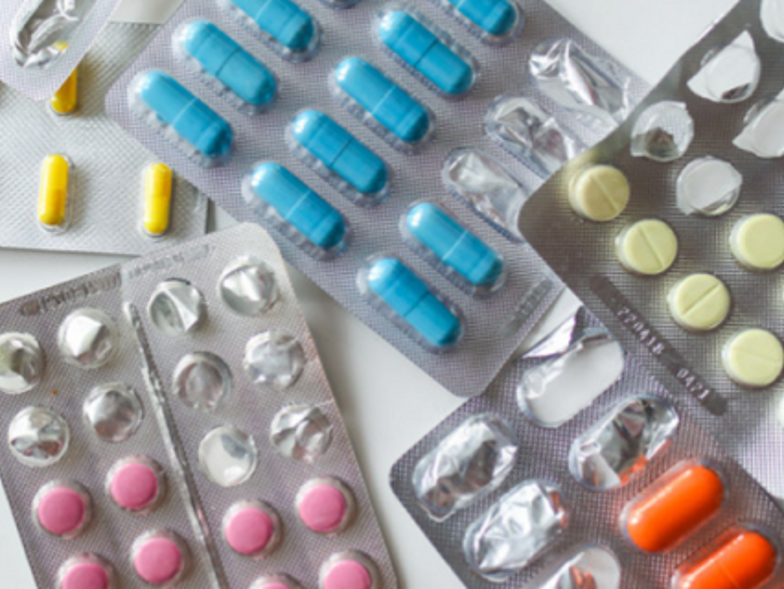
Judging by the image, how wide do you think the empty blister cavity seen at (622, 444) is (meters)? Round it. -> 0.01
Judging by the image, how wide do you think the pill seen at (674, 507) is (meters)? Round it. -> 0.01
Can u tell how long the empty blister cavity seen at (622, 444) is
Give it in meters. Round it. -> 0.02
